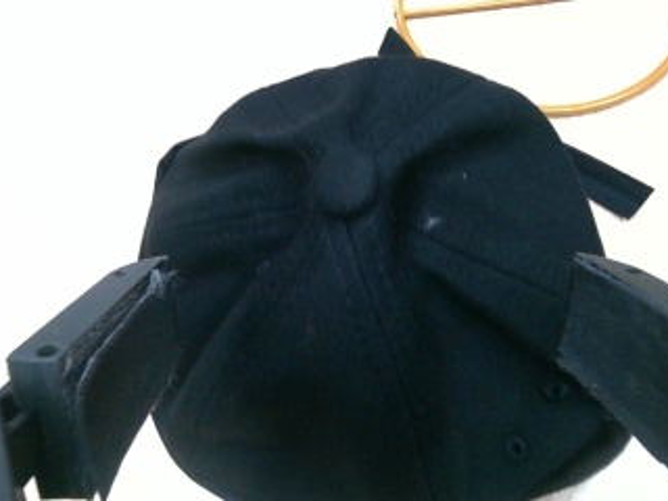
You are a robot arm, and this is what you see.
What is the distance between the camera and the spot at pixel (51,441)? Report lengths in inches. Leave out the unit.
2.4

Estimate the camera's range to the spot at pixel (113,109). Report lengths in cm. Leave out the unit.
26.7

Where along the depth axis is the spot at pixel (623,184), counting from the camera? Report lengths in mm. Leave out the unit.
208

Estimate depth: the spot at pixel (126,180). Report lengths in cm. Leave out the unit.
25.0

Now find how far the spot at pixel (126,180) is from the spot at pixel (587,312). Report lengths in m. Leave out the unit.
0.236

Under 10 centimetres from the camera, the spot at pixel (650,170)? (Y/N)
N

